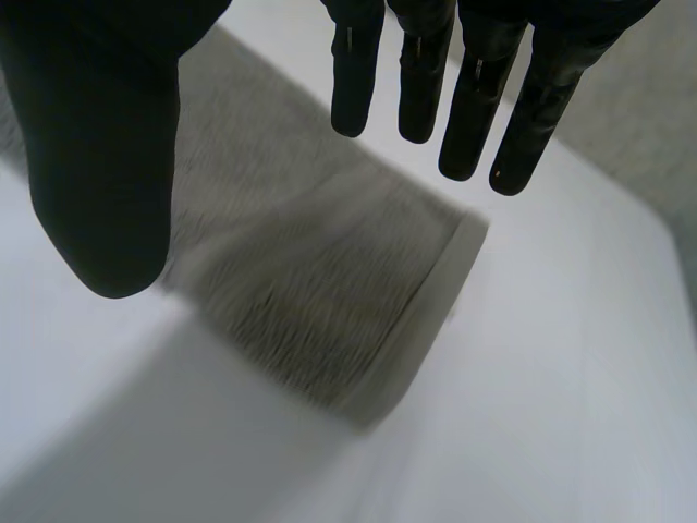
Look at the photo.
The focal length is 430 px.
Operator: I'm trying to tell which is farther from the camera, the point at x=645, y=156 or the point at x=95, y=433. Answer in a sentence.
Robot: In this photo, of the point at x=645, y=156 and the point at x=95, y=433, the more distant one is the point at x=645, y=156.
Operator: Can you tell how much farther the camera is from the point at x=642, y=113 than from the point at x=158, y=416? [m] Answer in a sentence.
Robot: Relative to the point at x=158, y=416, the point at x=642, y=113 is further back by 0.362 meters.
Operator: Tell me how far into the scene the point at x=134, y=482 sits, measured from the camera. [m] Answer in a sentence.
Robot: Measured from the camera, the point at x=134, y=482 is 0.171 meters away.
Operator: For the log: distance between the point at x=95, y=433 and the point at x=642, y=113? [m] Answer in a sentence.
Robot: Between the point at x=95, y=433 and the point at x=642, y=113, the distance is 0.667 meters.
